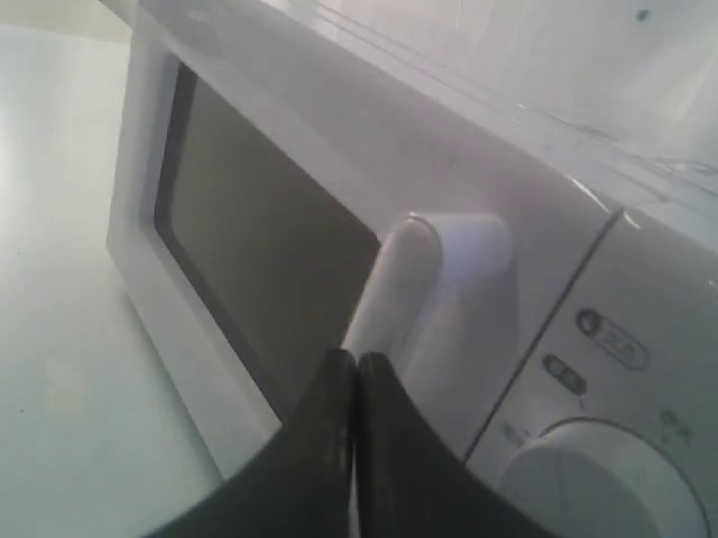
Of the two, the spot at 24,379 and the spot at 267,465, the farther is the spot at 24,379.
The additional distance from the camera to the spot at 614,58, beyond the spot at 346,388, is 40 cm.
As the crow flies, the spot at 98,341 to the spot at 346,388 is 35 cm.
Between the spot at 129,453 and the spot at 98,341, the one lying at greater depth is the spot at 98,341.
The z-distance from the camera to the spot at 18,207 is 51 cm.
